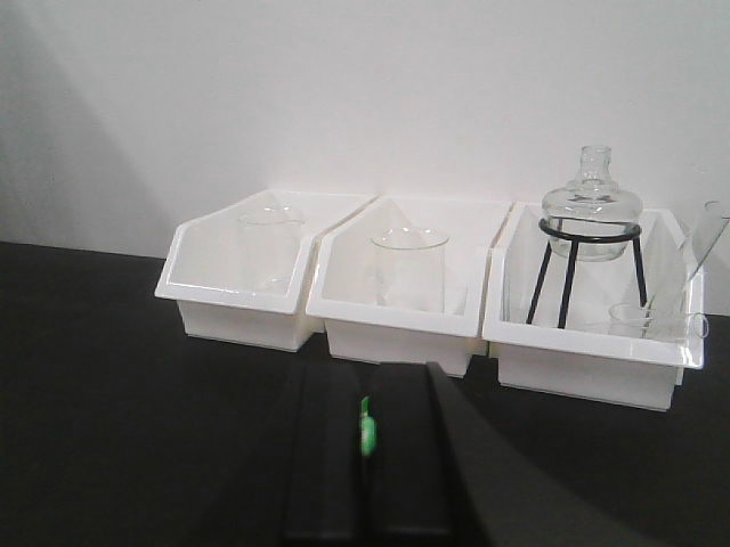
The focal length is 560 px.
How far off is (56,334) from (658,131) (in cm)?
65.1

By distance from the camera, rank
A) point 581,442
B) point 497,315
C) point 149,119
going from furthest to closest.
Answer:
point 149,119
point 497,315
point 581,442

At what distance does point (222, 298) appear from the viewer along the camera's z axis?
1.730 feet

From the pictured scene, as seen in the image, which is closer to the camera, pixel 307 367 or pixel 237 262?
pixel 307 367

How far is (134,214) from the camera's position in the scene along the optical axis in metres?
0.824

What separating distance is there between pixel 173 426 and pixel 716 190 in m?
0.549

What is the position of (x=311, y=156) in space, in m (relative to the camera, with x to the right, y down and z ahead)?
(-0.066, -0.122, 0.701)

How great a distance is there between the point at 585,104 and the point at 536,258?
6.50 inches

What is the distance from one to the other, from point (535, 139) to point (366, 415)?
1.844 ft

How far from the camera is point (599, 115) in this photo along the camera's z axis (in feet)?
1.901

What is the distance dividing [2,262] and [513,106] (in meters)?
0.741

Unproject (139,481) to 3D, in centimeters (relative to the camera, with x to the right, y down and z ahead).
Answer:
(-15.1, 15.2, 38.1)

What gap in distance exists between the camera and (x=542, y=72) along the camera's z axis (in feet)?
1.919

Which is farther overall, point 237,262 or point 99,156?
point 99,156

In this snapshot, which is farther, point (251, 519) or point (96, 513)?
point (96, 513)

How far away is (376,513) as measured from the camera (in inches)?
2.99

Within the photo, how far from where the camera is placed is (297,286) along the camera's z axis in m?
0.510

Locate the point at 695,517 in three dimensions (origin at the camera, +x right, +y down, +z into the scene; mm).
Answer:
(195, 156, 335)

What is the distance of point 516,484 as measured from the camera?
74 mm

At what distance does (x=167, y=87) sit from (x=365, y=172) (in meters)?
0.291

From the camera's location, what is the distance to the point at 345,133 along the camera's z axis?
2.224 feet

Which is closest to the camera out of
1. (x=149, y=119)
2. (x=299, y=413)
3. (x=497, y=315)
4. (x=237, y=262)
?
(x=299, y=413)

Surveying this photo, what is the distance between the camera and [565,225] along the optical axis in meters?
0.461
